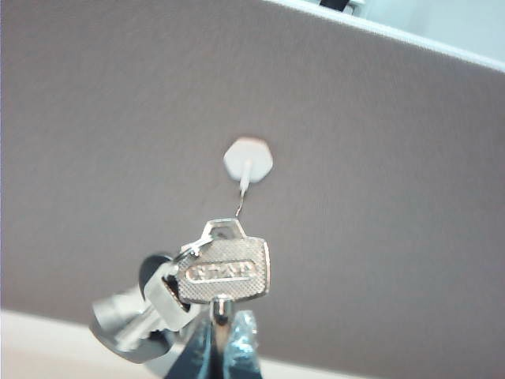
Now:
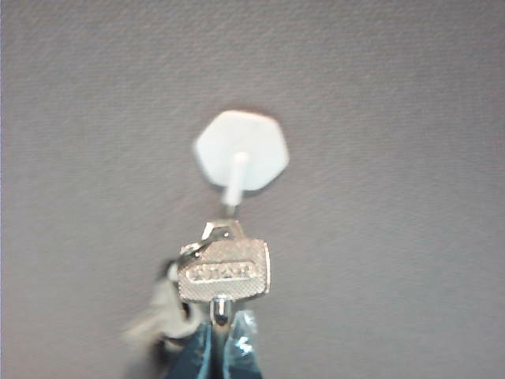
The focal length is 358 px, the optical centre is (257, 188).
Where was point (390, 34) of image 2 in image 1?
[317, 103]
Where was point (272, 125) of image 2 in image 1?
[263, 146]
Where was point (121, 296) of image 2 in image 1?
[177, 249]
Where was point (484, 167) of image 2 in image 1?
[377, 166]
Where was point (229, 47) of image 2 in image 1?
[241, 110]
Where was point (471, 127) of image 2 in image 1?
[366, 145]
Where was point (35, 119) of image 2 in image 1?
[141, 145]
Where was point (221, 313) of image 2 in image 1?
moved
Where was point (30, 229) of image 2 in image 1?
[128, 206]
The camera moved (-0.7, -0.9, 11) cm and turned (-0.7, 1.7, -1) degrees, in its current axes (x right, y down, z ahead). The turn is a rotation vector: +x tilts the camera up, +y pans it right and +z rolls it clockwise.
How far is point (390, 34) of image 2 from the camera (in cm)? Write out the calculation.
Match in image 1: (317, 103)
Lens distortion: small
Corrected for the turn = (317, 103) rotated by (0.7, -1.7, 1) degrees = (308, 100)
Shift in x = 308 − 390 = -82 px
Pixels from centre = 308 − 257 = 51 px
Depth = (focal length × move right − pixels from centre × move ahead) / shift = (358 × (-0.7) − 51 × 11) / (-82) = (-250.6 − 561) / (-82) = -811.6 / (-82) = 9.9 cm
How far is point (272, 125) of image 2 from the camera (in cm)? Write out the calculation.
Match in image 1: (263, 146)
Lens distortion: small
Corrected for the turn = (263, 146) rotated by (0.7, -1.7, 1) degrees = (253, 142)
Shift in x = 253 − 272 = -19 px
Pixels from centre = 253 − 257 = -4 px
Depth = (focal length × move right − pixels from centre × move ahead) / shift = (358 × (-0.7) − (-4) × 11) / (-19) = (-250.6 − (-44)) / (-19) = -206.6 / (-19) = 10.9 cm
